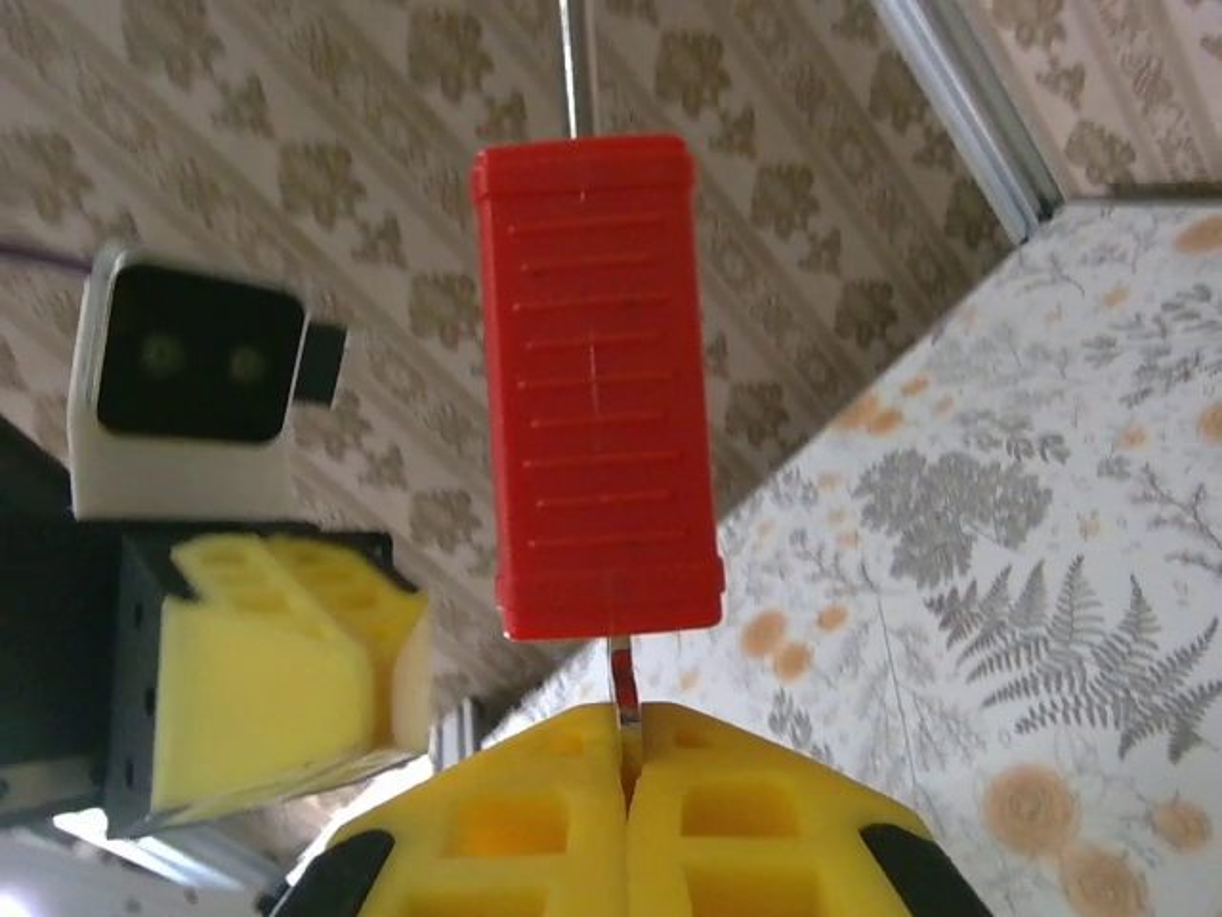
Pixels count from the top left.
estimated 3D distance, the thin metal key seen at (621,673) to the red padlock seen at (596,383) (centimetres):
3.4
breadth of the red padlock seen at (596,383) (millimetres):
20
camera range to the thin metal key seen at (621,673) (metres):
0.084
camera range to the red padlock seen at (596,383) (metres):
0.071
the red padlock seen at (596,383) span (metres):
0.048
